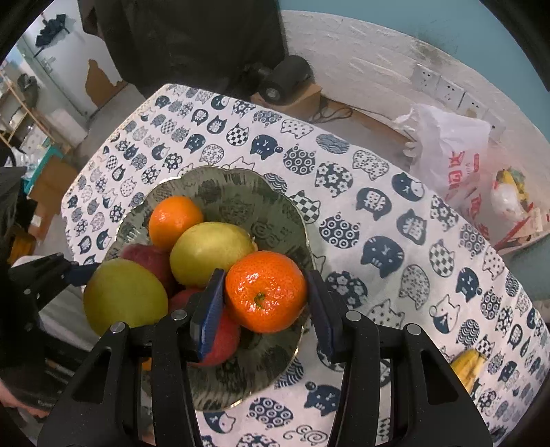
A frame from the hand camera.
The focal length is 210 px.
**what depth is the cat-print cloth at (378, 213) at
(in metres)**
0.190

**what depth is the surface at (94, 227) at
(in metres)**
0.289

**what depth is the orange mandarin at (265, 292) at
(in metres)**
0.096

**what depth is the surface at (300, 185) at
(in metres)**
0.234

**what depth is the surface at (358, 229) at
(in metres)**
0.193

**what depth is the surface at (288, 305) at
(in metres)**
0.095

